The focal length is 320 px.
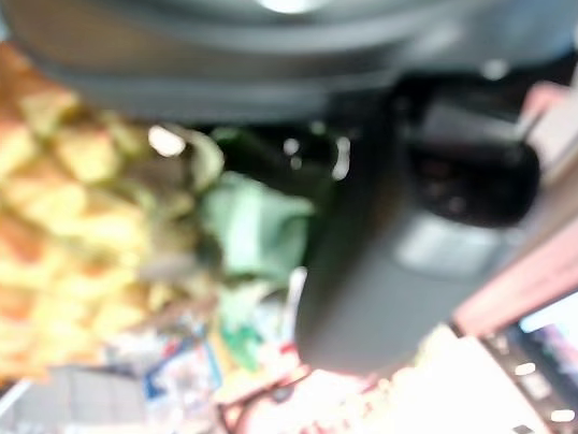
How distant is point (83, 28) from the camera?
4.4 centimetres

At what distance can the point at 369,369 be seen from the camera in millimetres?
85

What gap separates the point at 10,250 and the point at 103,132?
0.037 metres

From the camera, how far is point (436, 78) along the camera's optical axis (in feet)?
0.175

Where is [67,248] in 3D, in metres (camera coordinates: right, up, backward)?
(-0.059, -0.009, -0.088)

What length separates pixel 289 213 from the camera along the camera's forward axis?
3.64 inches

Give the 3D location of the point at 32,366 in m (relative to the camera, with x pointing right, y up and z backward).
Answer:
(-0.085, -0.050, -0.106)

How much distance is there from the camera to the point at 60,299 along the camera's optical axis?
3.62 inches

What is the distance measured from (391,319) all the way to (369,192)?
2.7 cm

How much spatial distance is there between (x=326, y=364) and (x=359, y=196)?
5.0 centimetres

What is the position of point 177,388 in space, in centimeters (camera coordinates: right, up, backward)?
(-18.0, -27.7, -51.2)

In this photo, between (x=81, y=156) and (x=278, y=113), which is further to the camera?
(x=81, y=156)

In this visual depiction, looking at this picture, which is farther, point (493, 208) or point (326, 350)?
point (326, 350)

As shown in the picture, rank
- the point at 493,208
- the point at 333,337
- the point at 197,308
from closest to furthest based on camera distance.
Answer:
the point at 493,208 → the point at 333,337 → the point at 197,308

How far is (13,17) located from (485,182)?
0.072 meters

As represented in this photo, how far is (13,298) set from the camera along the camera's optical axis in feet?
0.287

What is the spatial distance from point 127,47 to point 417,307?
62 millimetres

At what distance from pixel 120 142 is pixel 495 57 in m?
0.086

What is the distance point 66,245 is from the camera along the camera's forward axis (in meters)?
0.088

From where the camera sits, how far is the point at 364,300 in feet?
0.203

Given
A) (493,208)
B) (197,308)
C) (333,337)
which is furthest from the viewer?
(197,308)

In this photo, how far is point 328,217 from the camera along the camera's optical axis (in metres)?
0.088
